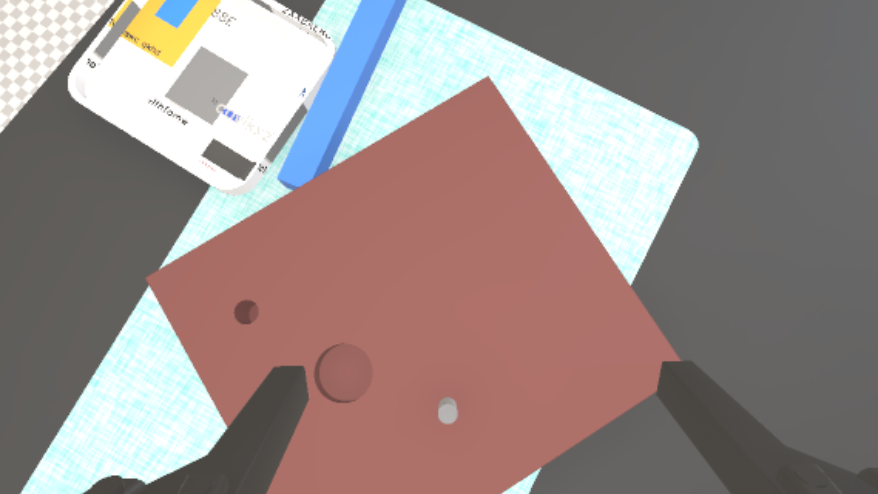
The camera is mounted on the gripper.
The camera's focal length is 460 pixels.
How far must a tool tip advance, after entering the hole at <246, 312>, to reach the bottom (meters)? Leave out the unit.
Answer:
0.017
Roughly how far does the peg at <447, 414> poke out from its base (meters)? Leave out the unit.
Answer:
0.025
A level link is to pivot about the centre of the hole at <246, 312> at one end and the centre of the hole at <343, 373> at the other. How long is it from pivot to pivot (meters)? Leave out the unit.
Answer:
0.058
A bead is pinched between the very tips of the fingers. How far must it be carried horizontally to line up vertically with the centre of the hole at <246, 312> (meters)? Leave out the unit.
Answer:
0.112
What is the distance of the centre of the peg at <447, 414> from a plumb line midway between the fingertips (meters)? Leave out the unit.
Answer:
0.023
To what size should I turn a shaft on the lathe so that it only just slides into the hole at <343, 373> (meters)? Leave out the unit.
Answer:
0.029
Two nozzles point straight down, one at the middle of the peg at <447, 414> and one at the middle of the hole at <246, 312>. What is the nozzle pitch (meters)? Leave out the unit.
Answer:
0.110
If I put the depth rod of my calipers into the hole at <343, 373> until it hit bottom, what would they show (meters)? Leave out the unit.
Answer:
0.009
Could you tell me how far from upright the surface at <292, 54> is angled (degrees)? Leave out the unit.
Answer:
90
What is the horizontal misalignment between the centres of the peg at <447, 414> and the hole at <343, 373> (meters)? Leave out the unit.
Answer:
0.053
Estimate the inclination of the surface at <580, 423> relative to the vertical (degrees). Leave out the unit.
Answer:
90
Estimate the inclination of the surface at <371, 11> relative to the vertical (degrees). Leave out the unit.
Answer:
90
